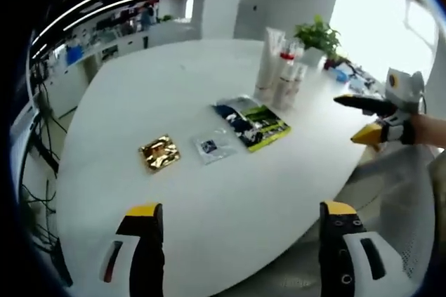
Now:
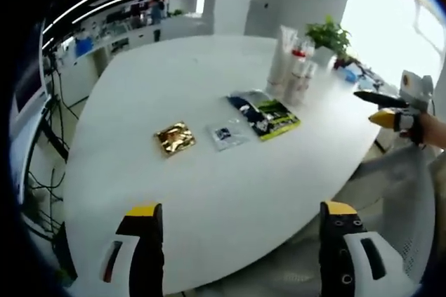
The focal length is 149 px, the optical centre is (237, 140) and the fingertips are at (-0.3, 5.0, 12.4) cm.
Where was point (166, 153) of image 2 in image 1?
[151, 169]
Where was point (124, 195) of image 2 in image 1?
[112, 212]
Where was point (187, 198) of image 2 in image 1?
[174, 215]
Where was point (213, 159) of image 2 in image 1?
[199, 173]
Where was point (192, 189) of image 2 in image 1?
[179, 207]
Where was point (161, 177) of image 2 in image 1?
[147, 195]
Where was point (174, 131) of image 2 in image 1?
[158, 145]
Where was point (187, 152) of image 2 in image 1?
[172, 167]
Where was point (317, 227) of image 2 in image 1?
[317, 230]
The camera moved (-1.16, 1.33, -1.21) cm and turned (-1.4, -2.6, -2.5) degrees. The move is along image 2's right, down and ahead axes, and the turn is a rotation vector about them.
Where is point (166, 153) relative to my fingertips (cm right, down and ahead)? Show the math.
Same point in image 1: (151, 169)
Lens distortion: too large to triangulate
Estimated depth ≈ 22.5 cm
Right of the camera ≈ -11.7 cm
Down from the camera ≈ 2.0 cm
From the fingertips = (right, down, depth) − fingertips = (-11.7, 2.0, 22.5) − (-0.3, 5.0, 12.4) = (-11.4, -3.0, 10.1) cm
Would the fingertips close on that exact spot? no
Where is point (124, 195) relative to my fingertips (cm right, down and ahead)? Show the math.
Same point in image 1: (112, 212)
Lens distortion: too large to triangulate
Estimated depth ≈ 16.5 cm
Right of the camera ≈ -16.9 cm
Down from the camera ≈ 8.2 cm
From the fingertips = (right, down, depth) − fingertips = (-16.9, 8.2, 16.5) − (-0.3, 5.0, 12.4) = (-16.6, 3.2, 4.1) cm
Would the fingertips close on that exact spot? no
